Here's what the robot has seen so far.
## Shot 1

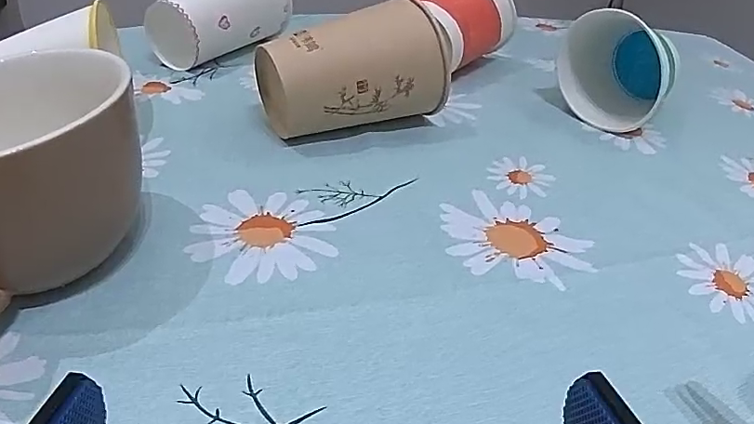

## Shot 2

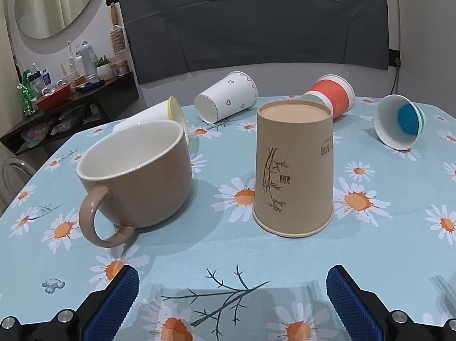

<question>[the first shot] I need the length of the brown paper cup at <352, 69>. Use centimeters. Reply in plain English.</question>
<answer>Somewhere around 9.9 cm.</answer>
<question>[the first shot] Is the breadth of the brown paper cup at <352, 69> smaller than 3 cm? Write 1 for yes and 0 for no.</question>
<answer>0</answer>
